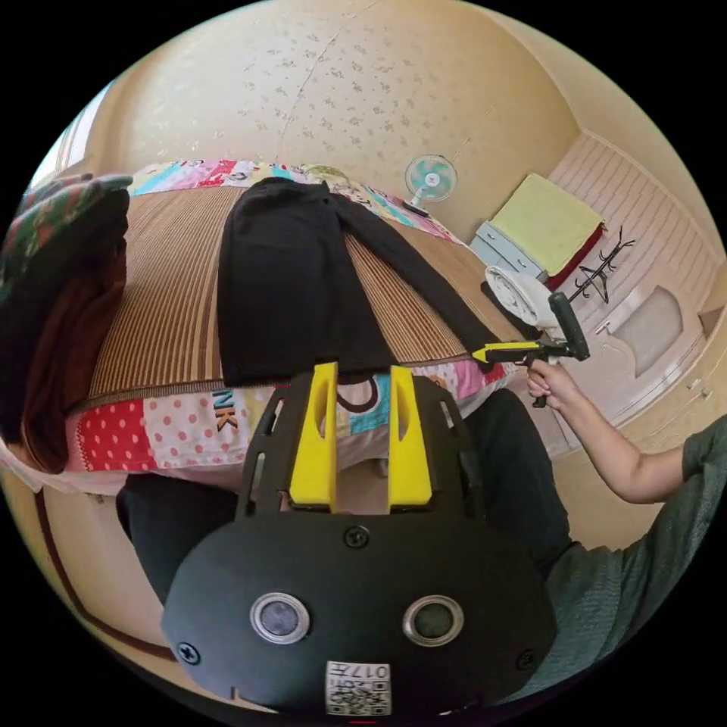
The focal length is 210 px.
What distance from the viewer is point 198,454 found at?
182 millimetres

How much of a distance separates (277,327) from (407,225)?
41.40 inches

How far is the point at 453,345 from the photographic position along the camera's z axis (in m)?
0.435

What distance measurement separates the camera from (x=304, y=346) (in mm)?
282

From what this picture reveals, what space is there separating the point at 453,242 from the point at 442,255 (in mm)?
453

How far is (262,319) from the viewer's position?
0.908 ft

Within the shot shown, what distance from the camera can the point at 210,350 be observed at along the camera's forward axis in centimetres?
22.2

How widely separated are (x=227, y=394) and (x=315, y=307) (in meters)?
0.189

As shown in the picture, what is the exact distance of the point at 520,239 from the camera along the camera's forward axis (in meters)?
1.643

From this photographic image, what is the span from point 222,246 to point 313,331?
0.277 meters

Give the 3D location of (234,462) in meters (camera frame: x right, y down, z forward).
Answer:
(-0.155, 0.107, 0.206)

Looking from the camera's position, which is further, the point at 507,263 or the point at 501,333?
the point at 507,263

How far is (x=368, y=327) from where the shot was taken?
0.352 m

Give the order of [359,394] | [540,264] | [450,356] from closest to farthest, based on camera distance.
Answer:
[359,394] < [450,356] < [540,264]

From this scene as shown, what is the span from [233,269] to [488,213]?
106.45 inches

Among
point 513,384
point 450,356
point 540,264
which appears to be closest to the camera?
point 450,356

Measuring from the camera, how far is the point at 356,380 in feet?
0.975

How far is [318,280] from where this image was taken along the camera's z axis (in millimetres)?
363

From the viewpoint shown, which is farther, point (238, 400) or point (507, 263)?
point (507, 263)

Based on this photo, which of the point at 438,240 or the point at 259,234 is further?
the point at 438,240

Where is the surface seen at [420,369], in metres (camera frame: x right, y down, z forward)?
(0.092, -0.002, 0.358)

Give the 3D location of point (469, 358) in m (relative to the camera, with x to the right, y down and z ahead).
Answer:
(0.223, -0.026, 0.435)

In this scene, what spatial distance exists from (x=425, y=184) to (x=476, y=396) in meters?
1.609
